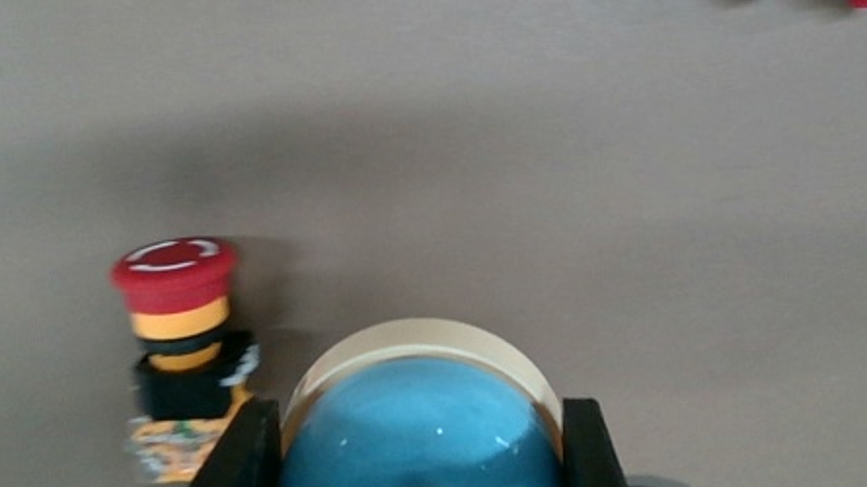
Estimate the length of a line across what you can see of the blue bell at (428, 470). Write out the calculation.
Actual size: about 5.1 cm
Edges: (283, 470), (562, 470)
Size in pixels = 562 - 283 = 279 px
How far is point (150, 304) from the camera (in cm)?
23.3
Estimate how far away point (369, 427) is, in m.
0.13
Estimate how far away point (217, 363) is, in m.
0.25
